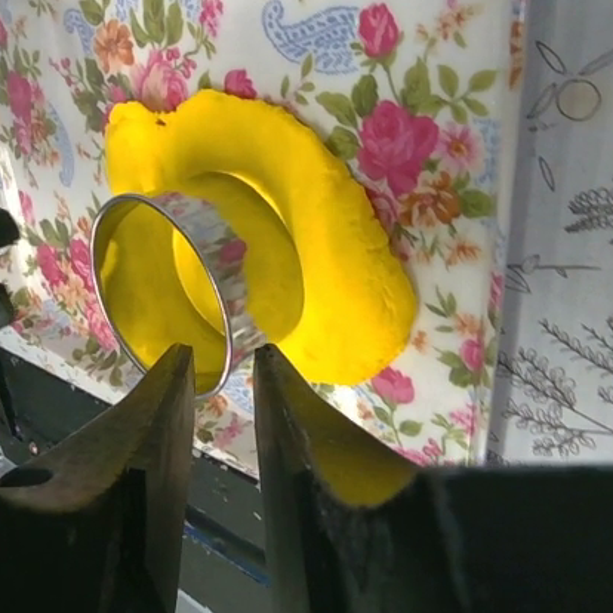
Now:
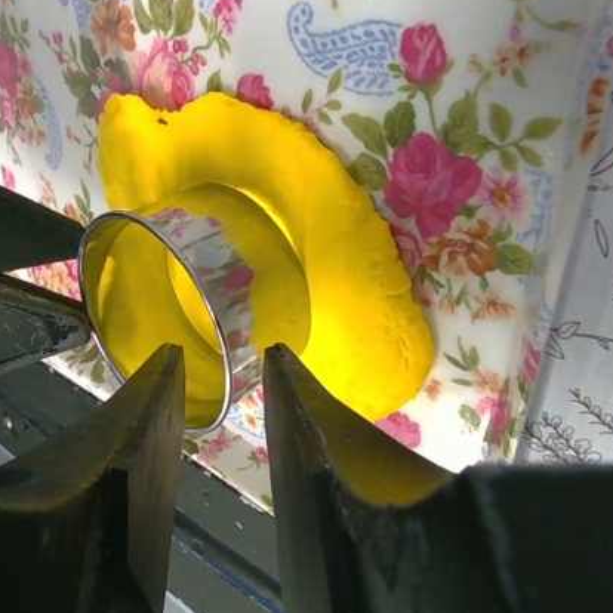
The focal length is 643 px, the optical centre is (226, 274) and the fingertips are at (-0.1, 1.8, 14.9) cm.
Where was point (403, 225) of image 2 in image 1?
[377, 187]
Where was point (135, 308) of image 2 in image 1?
[140, 294]
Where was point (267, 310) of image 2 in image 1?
[260, 277]
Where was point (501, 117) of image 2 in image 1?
[448, 76]
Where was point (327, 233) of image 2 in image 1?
[311, 201]
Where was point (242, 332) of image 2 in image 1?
[237, 302]
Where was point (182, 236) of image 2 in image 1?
[181, 215]
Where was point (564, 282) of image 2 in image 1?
[517, 218]
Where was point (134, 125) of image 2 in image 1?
[136, 129]
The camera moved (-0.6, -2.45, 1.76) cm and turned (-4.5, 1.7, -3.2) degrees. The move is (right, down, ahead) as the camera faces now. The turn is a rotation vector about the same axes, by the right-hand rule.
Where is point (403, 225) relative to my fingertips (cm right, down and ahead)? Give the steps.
Same point in image 1: (377, 187)
Lens distortion: small
Corrected for the turn = (377, 187) rotated by (4.5, -1.7, 3.2) degrees = (365, 144)
Shift in y = 144 - 225 = -81 px
Pixels from centre = 144 - 274 = -130 px
Depth = (focal length * move down - pixels from centre * move ahead) / shift = (643 * (-2.45) - (-130) * 1.76) / (-81) = (-1575.35 - (-228.8)) / (-81) = -1346.55 / (-81) = 16.6 cm
Right of the camera = (x - centre x) * depth / focal length = (403 - 226) * 16.6 / 643 = 4.6 cm
Down from the camera = (y - centre y) * depth / focal length = (225 - 274) * 16.6 / 643 = -1.3 cm
From the fingertips = (right, down, depth) - fingertips = (4.6, -1.3, 16.6) - (-0.1, 1.8, 14.9) = (4.7, -3.1, 1.7) cm
If I closed now, would that point be between the fingertips? no
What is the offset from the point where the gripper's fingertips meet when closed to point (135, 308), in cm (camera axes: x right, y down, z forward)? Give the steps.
Same point in image 1: (140, 294)
Lens distortion: small
Corrected for the turn = (140, 294) rotated by (4.5, -1.7, 3.2) degrees = (121, 238)
Shift in y = 238 - 308 = -70 px
Pixels from centre = 238 - 274 = -36 px
Depth = (focal length * move down - pixels from centre * move ahead) / shift = (643 * (-2.45) - (-36) * 1.76) / (-70) = (-1575.35 - (-63.36)) / (-70) = -1511.99 / (-70) = 21.6 cm
Right of the camera = (x - centre x) * depth / focal length = (135 - 226) * 21.6 / 643 = -3.1 cm
Down from the camera = (y - centre y) * depth / focal length = (308 - 274) * 21.6 / 643 = 1.1 cm
From the fingertips = (right, down, depth) - fingertips = (-3.1, 1.1, 21.6) - (-0.1, 1.8, 14.9) = (-3.0, -0.7, 6.7) cm
If I closed now, would that point be between the fingertips? no
